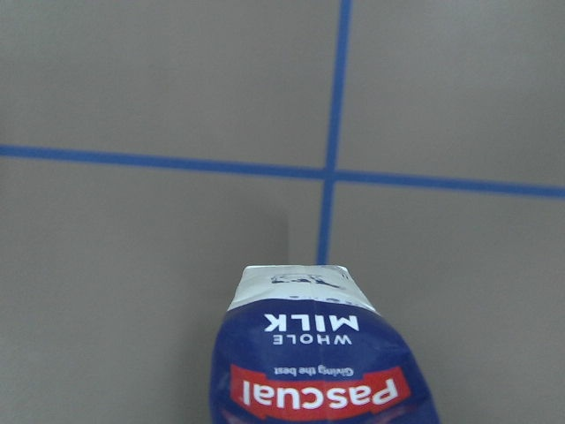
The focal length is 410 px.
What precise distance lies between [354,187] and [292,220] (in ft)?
0.207

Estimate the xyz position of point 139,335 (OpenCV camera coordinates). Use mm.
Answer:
(-130, 110, 373)

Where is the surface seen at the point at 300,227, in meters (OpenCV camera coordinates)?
(0.016, 0.012, 0.372)

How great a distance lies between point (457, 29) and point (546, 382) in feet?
1.084

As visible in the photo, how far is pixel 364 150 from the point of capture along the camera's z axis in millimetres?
372

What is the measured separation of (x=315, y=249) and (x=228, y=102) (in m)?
0.155

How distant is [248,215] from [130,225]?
0.354 ft

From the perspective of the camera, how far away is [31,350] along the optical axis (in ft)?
1.203

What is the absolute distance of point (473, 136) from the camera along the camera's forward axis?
0.372 m

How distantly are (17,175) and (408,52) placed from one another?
1.220 feet

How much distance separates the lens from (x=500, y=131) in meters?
0.371

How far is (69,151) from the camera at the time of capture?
37.3 cm

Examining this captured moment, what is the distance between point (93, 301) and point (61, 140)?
14.9 cm

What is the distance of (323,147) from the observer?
37.1cm

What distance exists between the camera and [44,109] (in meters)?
0.374

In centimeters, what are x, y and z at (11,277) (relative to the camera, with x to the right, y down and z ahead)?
(-24.5, 5.7, 36.9)

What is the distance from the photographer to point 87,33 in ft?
1.225

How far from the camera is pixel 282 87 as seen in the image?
373 millimetres
